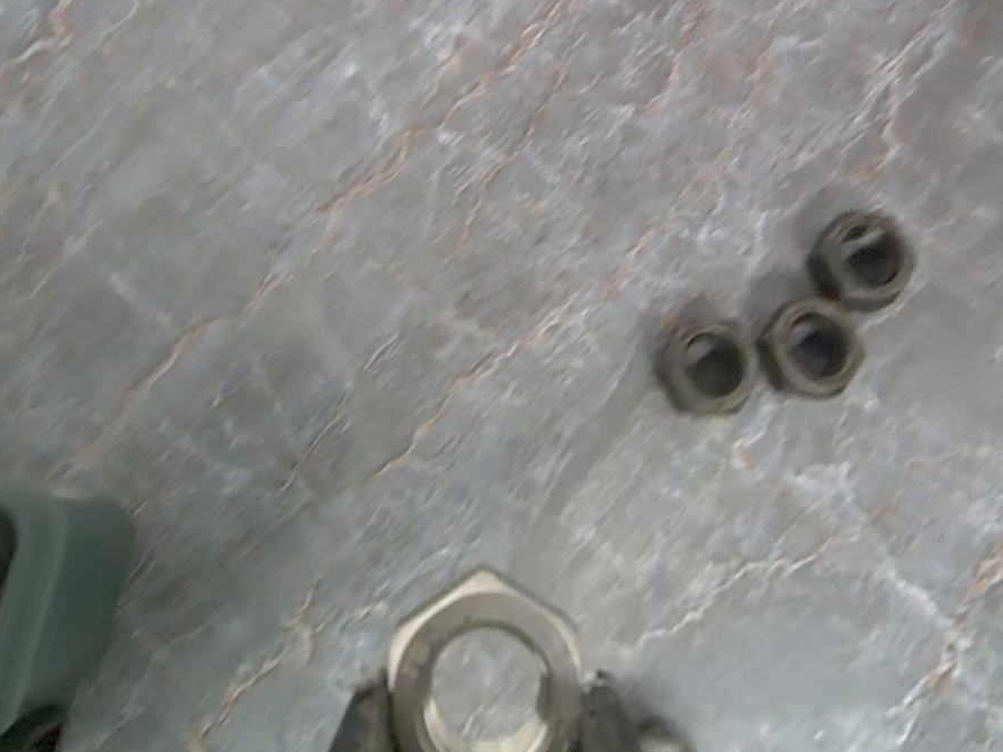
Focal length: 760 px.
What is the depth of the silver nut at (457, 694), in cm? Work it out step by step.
Actual size ≈ 2.3 cm
Edges: (391, 694), (581, 694)
Size in pixels = 581 − 391 = 190 px
Distance = focal length × actual size / size in pixels = 760 × 2.3 / 190 = 9.2 cm
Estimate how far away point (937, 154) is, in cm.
20.0
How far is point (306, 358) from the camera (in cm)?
18.7
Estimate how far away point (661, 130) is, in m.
0.202
